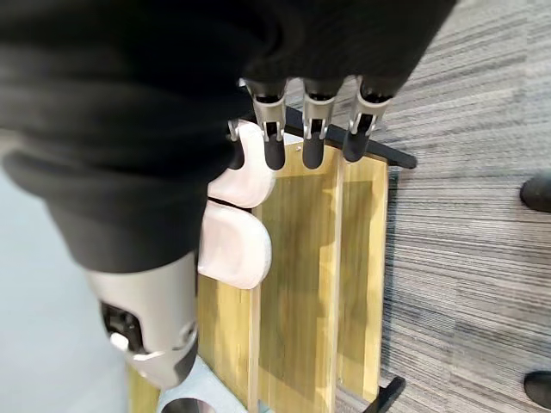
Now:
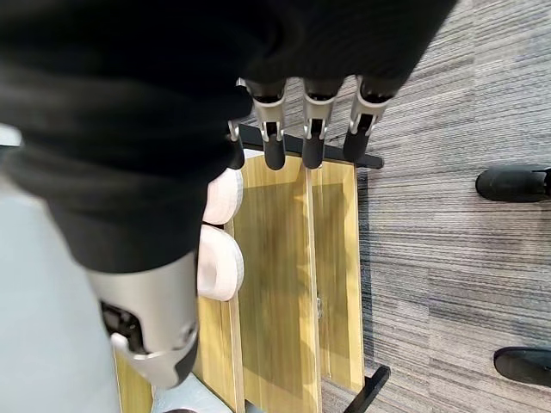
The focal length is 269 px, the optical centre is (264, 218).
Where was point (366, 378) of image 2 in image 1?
[380, 388]
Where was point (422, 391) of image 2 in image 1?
[439, 408]
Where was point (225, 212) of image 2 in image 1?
[256, 196]
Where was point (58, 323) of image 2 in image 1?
[72, 299]
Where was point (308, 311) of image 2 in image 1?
[327, 311]
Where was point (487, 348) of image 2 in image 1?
[518, 369]
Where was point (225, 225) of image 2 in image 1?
[252, 210]
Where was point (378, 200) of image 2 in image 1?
[408, 201]
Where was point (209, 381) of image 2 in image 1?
[222, 373]
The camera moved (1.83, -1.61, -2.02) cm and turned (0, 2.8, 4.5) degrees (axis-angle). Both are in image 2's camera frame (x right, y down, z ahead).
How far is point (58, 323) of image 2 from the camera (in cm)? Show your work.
In image 1: (72, 299)
Lens distortion: small
Corrected for the turn = (72, 299) rotated by (0, -2.8, -4.5) degrees = (59, 318)
Shift in y = 318 - 323 = -5 px, too small to triangulate
Depth ~ 38.3 cm
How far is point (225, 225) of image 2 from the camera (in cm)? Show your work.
In image 1: (252, 210)
Lens distortion: small
Corrected for the turn = (252, 210) rotated by (0, -2.8, -4.5) degrees = (238, 211)
Shift in y = 211 - 225 = -14 px
Pixels from centre = 211 - 218 = -7 px
Depth = (focal length * move down - pixels from centre * move ahead) / shift = (269 * (-1.61) - (-7) * (-2.02)) / (-14) = (-433.09 - 14.14) / (-14) = -447.23 / (-14) = 31.9 cm
